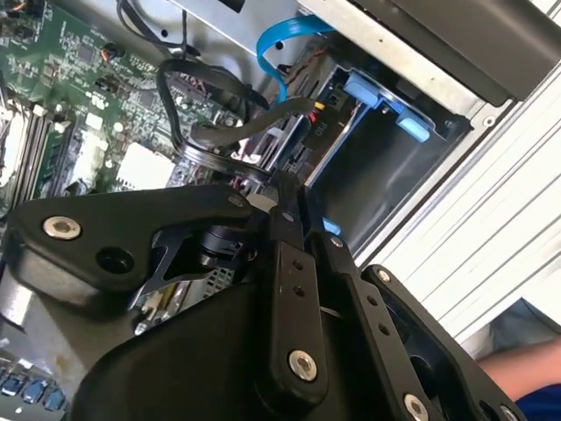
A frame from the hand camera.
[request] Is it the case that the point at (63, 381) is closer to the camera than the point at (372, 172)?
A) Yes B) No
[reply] A)
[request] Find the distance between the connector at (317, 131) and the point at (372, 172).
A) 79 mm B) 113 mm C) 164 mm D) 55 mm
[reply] A)
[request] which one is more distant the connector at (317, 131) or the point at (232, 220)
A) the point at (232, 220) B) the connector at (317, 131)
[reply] B)
